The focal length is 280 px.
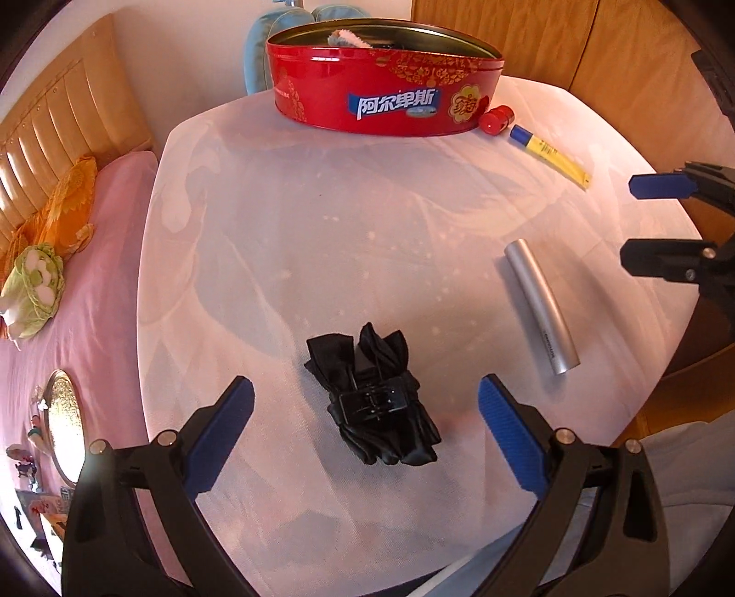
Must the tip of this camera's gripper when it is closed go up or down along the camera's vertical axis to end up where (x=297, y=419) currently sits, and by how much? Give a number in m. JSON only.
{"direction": "down", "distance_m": 0.023}

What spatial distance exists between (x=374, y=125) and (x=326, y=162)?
0.189 ft

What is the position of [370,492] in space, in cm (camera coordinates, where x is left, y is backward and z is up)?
(-0.3, -11.0, -9.0)

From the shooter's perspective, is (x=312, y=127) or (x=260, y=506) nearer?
(x=260, y=506)

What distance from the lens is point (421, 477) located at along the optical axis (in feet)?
0.371

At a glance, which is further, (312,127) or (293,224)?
(312,127)

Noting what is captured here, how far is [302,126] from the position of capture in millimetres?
234

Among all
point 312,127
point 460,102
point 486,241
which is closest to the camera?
point 486,241

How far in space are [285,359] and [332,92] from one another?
8.40 inches

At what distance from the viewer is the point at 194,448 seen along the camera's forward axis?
63 millimetres

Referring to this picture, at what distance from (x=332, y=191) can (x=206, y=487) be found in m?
0.188

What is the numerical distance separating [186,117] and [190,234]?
1.032 m

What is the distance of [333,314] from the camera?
15.0 centimetres

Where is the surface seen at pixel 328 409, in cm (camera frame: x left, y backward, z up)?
(1.6, -11.7, -4.8)

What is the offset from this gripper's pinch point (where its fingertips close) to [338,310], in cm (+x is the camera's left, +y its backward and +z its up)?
(1.4, -2.1, 3.0)

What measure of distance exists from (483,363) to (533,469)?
79 millimetres

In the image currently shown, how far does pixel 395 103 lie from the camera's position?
0.192m

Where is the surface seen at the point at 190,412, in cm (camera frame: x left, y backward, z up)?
(9.5, -12.4, -6.1)

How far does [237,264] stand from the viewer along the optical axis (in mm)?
164

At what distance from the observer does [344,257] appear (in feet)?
0.543

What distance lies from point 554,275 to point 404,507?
0.559 ft

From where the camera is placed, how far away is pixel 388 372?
117 millimetres

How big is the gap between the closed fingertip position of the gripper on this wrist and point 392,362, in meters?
0.019

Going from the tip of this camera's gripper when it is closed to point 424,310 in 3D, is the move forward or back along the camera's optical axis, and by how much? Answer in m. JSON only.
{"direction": "forward", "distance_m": 0.021}

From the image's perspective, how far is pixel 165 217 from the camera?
0.186 m

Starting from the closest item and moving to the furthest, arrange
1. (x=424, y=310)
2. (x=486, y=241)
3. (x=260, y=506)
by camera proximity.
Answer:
(x=260, y=506) < (x=424, y=310) < (x=486, y=241)

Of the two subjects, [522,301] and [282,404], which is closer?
[282,404]
